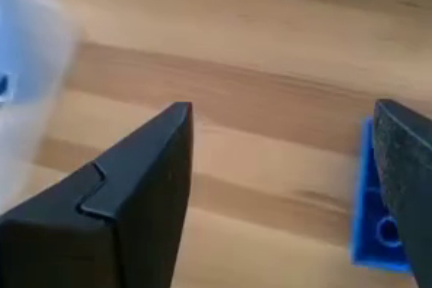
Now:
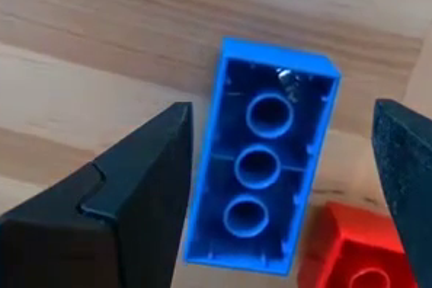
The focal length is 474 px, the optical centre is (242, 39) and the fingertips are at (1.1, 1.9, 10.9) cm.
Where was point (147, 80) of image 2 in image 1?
[319, 147]
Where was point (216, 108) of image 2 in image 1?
[363, 161]
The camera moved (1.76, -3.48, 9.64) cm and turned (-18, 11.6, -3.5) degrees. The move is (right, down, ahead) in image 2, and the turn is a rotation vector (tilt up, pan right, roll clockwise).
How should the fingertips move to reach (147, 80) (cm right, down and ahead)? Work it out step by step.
In image 1: (319, 147)
Lens distortion: small
Corrected for the turn = (319, 147) rotated by (18, -11.6, 3.5) degrees = (219, -3)
Parallax in y = -3 - 80 = -83 px
Pixels from centre = -3 - 39 = -42 px
Depth = (focal length * move down - pixels from centre * move ahead) / parallax = (474 * (-3.48) - (-42) * 9.64) / (-83) = (-1649.52 - (-404.88)) / (-83) = -1244.64 / (-83) = 15.0 cm
Right of the camera = (x - centre x) * depth / focal length = (147 - 242) * 15.0 / 474 = -3.0 cm
Down from the camera = (y - centre y) * depth / focal length = (80 - 39) * 15.0 / 474 = 1.3 cm
Offset = (right, down, depth) - fingertips = (-3.0, 1.3, 15.0) - (1.1, 1.9, 10.9) = (-4.1, -0.6, 4.1) cm
Between the fingers? no
